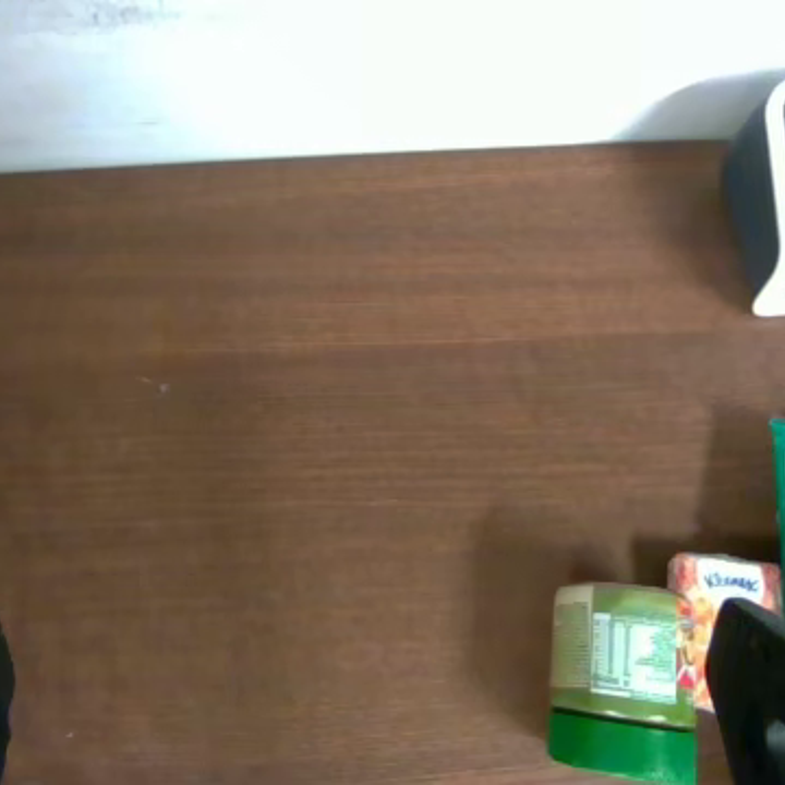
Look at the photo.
To back away from the green-lidded jar located at (620, 687), should the gripper move toward the right or left side of the image?
Answer: left
Would someone who claims the green-lidded jar located at (620, 687) lies right of the image centre be mistaken?
Answer: no
Measuring sideways from the small orange tissue pack located at (714, 578), which edge of the frame, left or right, could a ruler reach in the shortest distance?
Answer: right
